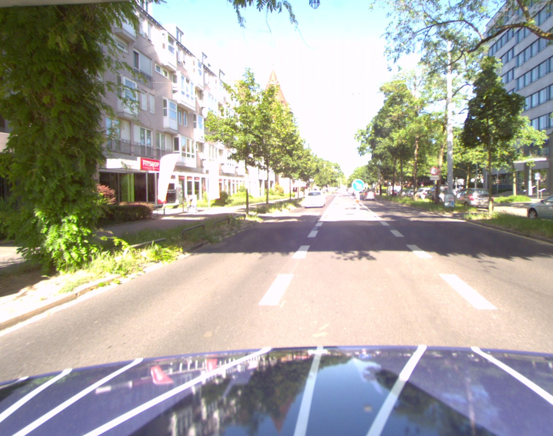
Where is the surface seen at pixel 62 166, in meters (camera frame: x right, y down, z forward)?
(-3.66, -0.93, 5.84)

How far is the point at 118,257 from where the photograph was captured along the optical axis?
22.1ft

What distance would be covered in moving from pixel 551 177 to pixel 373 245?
124 feet

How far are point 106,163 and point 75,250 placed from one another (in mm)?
1733

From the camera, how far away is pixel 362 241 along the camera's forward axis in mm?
9286

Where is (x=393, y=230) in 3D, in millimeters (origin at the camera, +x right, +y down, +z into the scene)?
(4665, 501, 11428)

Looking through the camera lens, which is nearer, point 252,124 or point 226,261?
point 226,261

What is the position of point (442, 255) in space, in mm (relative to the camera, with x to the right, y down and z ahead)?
(4188, 954, 7133)

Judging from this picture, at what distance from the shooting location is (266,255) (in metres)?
8.26

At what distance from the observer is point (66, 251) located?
6.11m

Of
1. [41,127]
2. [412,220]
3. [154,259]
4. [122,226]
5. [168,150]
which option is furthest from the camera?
[168,150]

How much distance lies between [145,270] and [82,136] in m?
2.90

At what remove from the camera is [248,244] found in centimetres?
1009

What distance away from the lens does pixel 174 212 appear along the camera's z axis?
69.8 feet

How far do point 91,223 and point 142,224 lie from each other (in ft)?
29.7

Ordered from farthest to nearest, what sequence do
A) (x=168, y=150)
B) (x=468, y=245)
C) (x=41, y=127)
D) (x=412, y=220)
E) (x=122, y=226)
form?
1. (x=168, y=150)
2. (x=412, y=220)
3. (x=122, y=226)
4. (x=468, y=245)
5. (x=41, y=127)

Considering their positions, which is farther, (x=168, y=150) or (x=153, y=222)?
(x=168, y=150)

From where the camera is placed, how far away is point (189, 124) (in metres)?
30.8

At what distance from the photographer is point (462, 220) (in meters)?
13.8

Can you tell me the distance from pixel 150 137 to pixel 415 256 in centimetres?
2368

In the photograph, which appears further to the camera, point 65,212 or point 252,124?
point 252,124

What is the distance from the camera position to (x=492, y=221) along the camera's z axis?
11.5 m

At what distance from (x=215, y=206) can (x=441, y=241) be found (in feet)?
59.9
